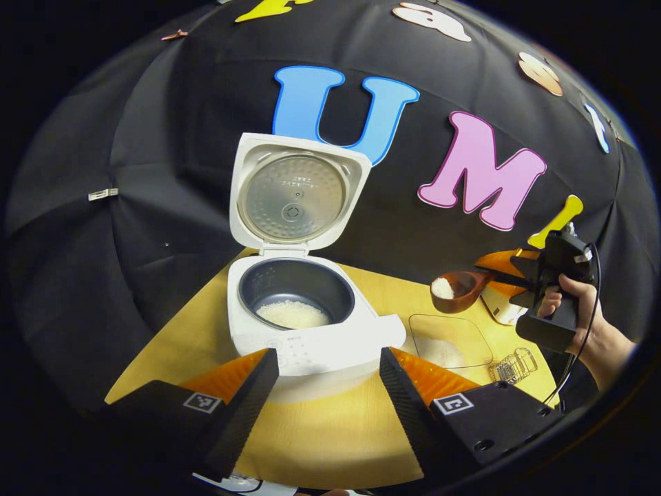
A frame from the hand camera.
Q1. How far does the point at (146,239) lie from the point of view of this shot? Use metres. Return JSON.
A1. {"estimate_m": 0.537}

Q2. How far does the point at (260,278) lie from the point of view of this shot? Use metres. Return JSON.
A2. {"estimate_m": 0.424}

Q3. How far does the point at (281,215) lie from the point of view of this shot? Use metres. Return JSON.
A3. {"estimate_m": 0.413}

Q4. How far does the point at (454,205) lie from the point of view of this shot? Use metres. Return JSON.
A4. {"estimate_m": 0.530}

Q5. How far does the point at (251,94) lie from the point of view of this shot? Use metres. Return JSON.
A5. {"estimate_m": 0.396}

